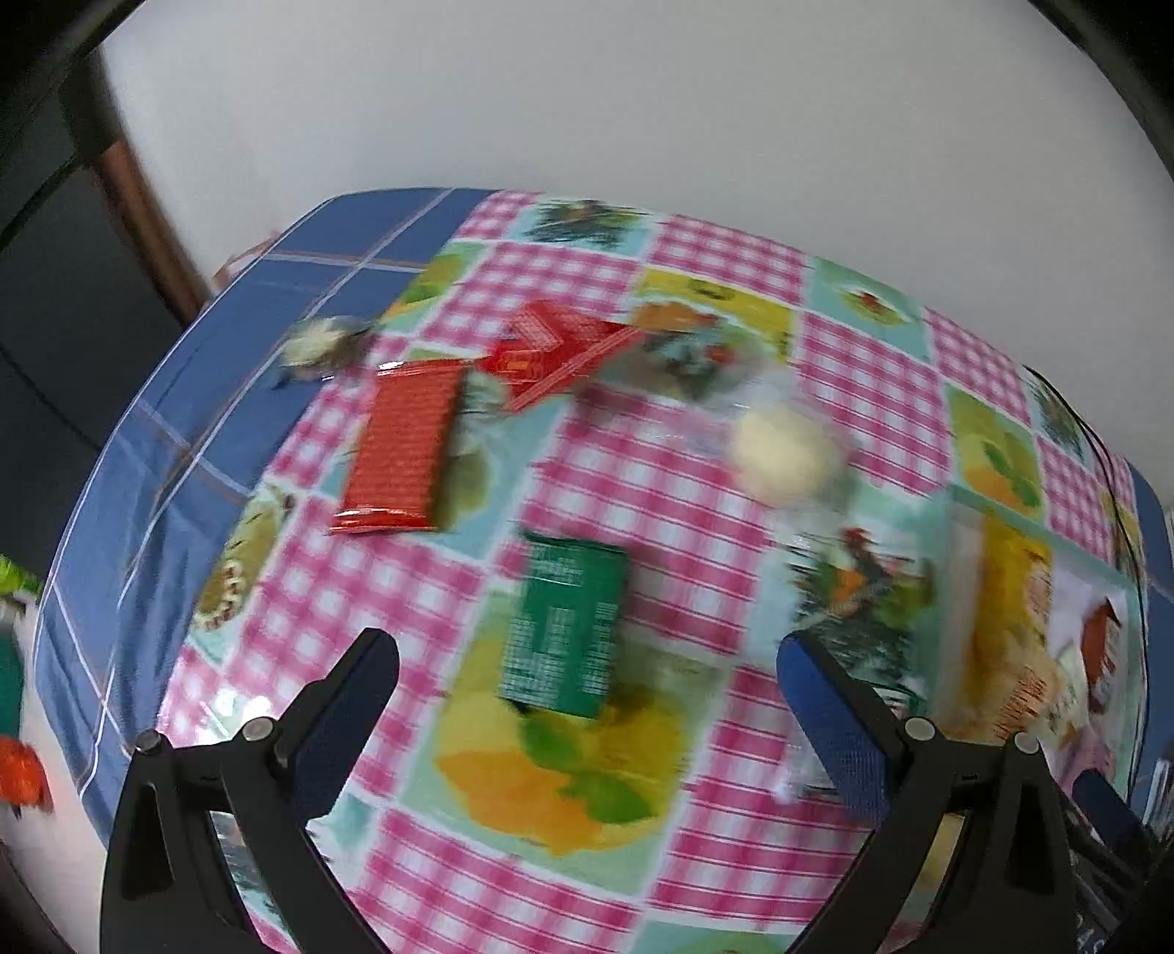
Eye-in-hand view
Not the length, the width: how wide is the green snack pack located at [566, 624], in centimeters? Approx. 4.1 cm
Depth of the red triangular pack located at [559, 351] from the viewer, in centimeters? Approx. 21.0 cm
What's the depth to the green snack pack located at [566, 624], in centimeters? Approx. 17.2 cm
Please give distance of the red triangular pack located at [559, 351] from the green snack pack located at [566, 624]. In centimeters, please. Approx. 12.7 cm
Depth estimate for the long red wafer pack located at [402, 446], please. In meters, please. Approx. 0.227 m
